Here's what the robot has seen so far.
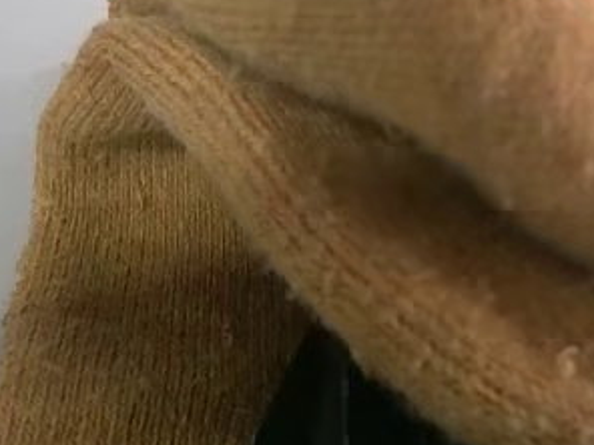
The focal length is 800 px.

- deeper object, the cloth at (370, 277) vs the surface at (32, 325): The surface at (32, 325)
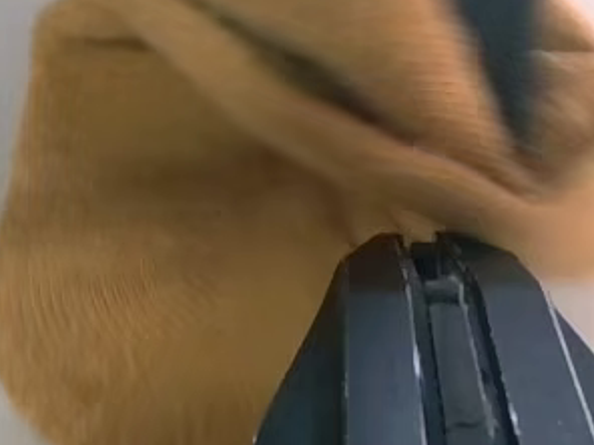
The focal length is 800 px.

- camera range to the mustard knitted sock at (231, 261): 111 mm
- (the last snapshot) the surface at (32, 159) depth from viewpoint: 115 mm
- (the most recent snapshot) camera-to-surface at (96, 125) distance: 115 mm
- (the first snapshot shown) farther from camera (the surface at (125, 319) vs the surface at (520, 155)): The surface at (125, 319)
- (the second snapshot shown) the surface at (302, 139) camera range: 98 mm
